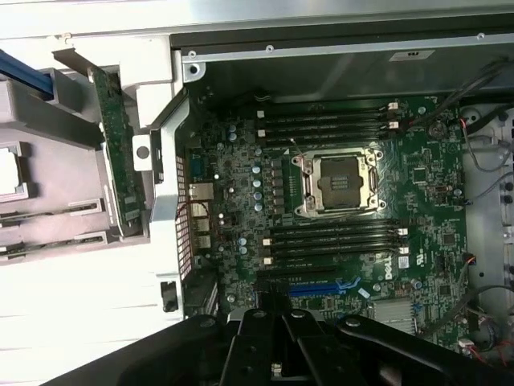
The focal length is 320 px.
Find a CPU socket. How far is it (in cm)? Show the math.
Position in the image: (340, 177)
Endpoints: (302, 185), (377, 180)
Size in the image = sqrt((377 - 302)**2 + (185 - 180)**2) = 75 px
Real size ~ 8.5 cm
Distance = focal length * real size / size in the image = 320 * 8.5 / 75 = 36.3 cm
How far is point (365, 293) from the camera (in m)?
0.36
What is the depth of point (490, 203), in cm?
36.0
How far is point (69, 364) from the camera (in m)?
0.37
